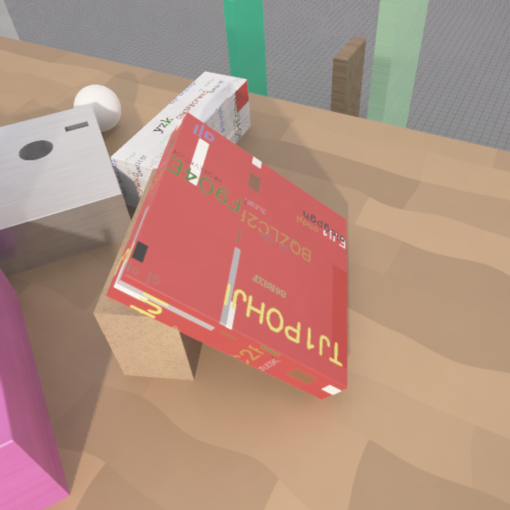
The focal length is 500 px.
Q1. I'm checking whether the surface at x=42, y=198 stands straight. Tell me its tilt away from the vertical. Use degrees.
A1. 90

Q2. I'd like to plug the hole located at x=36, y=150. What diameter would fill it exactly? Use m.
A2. 0.027

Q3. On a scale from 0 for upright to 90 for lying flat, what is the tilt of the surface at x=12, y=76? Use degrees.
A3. 90

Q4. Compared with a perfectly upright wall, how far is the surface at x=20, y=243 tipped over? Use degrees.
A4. 0

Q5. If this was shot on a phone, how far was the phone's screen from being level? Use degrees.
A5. 43

